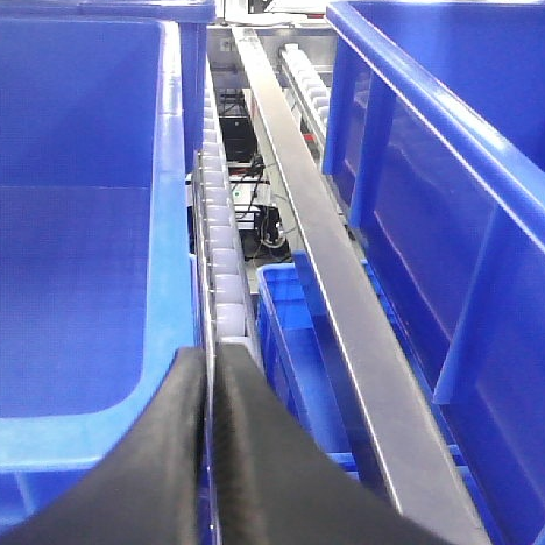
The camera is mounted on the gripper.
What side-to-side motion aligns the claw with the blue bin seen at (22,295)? Left 13.8 cm
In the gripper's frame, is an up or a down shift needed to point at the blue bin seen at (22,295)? Down
